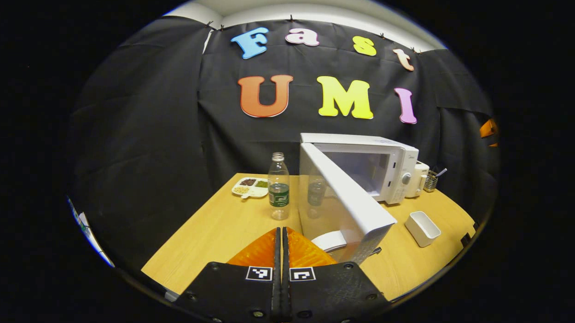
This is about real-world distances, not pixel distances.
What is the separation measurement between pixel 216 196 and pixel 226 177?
13.41 inches

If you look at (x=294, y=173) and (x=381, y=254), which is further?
(x=294, y=173)

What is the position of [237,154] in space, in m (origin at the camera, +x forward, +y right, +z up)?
(0.817, -0.291, 0.048)

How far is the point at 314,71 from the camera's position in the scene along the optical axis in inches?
28.34

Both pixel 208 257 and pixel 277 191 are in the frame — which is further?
pixel 277 191

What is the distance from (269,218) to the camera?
414 mm

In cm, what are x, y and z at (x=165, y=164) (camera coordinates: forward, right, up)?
(55.3, -61.5, -1.4)

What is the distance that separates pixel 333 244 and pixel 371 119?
0.90 metres

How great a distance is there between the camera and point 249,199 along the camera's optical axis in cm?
51.4

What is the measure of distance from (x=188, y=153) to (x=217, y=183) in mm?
292

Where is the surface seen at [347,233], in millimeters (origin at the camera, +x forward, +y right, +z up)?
(110, 54, -74)

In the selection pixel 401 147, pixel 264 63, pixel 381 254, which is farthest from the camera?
pixel 264 63

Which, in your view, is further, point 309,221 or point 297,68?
point 297,68

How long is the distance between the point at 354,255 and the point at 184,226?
1.483ft

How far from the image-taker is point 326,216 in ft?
0.56

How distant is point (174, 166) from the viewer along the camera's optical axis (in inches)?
23.76

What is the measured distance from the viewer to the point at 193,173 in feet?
2.36

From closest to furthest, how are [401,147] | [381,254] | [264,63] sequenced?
[381,254], [401,147], [264,63]

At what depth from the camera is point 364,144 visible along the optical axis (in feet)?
1.26

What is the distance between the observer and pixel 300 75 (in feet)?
2.38

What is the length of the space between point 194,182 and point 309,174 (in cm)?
75.2

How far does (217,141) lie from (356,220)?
855 mm

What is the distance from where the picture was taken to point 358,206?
0.372ft
